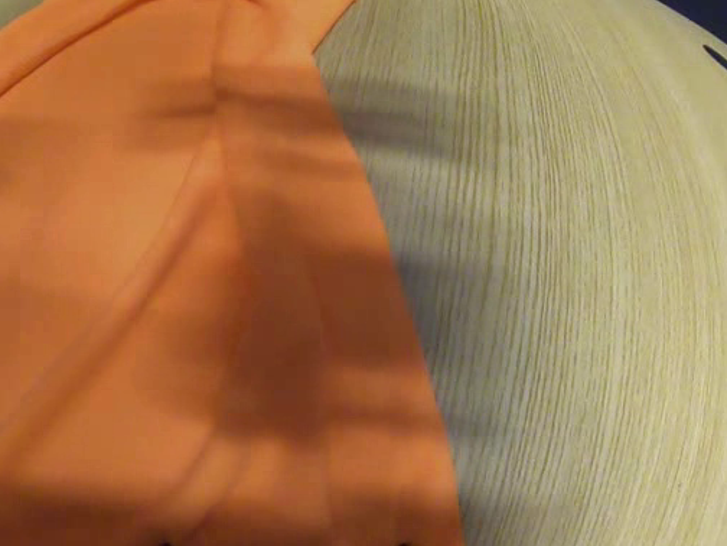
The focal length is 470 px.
Quick one: depth of the table at (649,296)? (Unit: centimeters)
Answer:
approx. 16.9 cm
How far back from point (215,331) is point (74,74) along the optical axis? (Unit: centimeters)
Answer:
approx. 2.3 cm
What distance separates point (286,259) from the camera? (Unit: centimeters)
Answer:
approx. 14.8 cm
How far away does point (551,351) sit from the point where this was shot? (Unit: centimeters)
Answer:
approx. 15.3 cm
Could you estimate how far point (401,314) is from the camera? (Unit: centimeters)
Answer:
approx. 14.9 cm
